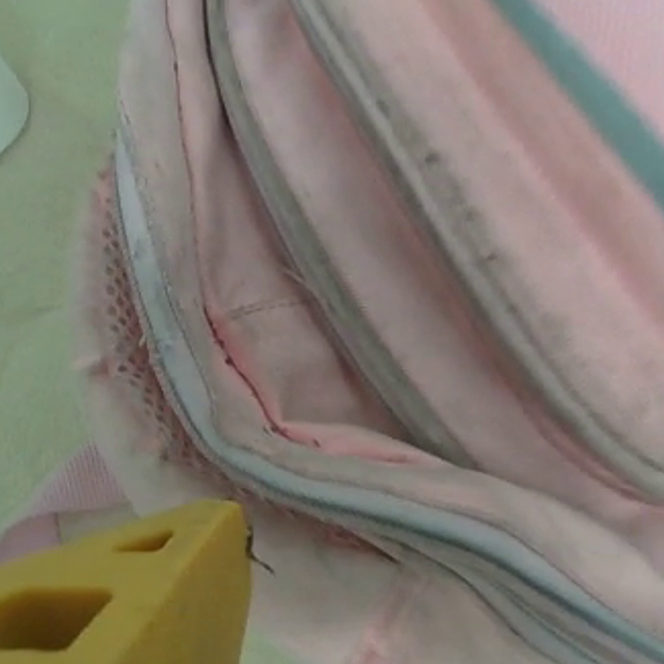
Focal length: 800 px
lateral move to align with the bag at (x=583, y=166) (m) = 0.029 right
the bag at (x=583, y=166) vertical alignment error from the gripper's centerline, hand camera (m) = 0.006 up
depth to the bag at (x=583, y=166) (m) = 0.185
